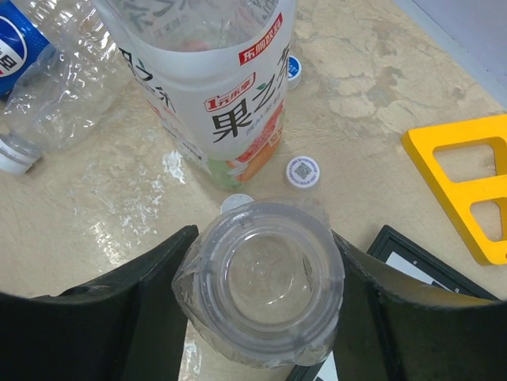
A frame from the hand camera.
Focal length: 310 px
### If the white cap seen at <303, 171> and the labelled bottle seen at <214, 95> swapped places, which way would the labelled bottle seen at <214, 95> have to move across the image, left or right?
right

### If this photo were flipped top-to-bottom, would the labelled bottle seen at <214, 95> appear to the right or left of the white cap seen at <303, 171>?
left

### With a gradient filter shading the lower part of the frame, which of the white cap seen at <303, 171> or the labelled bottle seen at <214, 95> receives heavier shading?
the white cap

